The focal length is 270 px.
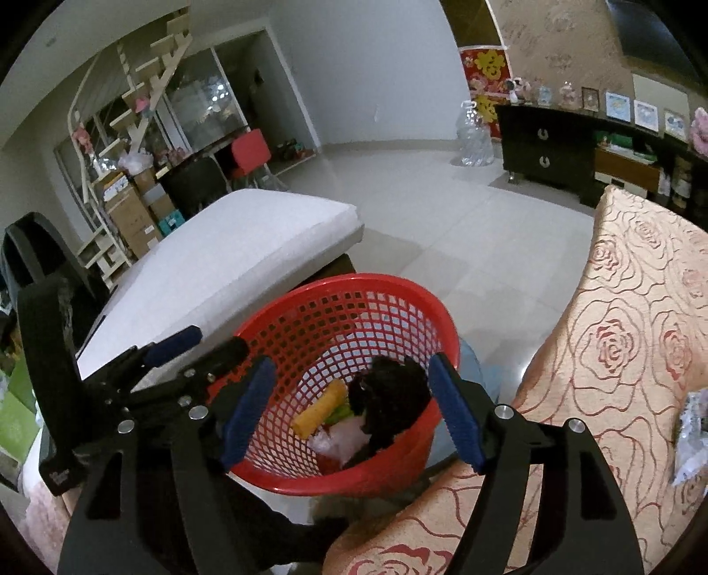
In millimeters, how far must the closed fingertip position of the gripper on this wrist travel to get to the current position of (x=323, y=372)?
205

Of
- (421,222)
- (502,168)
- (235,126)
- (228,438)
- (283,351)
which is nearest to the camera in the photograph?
(228,438)

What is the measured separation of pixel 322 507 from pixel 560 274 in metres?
0.934

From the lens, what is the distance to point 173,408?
10.0 cm

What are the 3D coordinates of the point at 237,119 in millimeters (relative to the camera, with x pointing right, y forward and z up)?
(-1419, 2695, 2151)

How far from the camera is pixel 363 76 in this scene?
1.943m

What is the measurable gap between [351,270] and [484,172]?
4.311ft

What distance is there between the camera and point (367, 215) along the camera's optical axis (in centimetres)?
143.0

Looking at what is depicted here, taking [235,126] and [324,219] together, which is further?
[235,126]

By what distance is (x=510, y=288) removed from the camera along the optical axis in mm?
750

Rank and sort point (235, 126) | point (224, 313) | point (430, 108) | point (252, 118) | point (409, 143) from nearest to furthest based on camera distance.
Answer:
point (224, 313) < point (430, 108) < point (409, 143) < point (235, 126) < point (252, 118)

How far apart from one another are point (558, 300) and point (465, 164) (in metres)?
1.269

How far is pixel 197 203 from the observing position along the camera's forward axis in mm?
1959

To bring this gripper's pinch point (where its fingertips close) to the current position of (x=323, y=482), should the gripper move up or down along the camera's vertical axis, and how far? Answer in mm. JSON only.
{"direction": "down", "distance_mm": 61}

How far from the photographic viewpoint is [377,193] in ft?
5.274

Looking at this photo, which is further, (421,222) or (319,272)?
(421,222)

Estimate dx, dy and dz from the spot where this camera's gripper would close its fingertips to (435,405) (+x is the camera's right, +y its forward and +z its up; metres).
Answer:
(0.044, 0.004, -0.025)

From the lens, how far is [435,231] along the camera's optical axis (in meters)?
1.099

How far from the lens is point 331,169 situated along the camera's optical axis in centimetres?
241.1

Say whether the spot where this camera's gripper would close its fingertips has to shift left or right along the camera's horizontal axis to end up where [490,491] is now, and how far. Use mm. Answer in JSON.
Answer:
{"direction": "right", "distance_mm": 31}

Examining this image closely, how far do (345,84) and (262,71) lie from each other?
1888 mm

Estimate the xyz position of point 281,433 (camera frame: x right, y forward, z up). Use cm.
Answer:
(-7.1, 24.4, -14.4)

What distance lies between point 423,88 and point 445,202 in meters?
1.166

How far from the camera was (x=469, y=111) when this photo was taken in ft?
4.312

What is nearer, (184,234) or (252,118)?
(184,234)

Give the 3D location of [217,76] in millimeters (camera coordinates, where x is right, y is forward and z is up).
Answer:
(-1653, 2256, 2647)

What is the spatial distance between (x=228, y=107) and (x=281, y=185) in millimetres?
1499
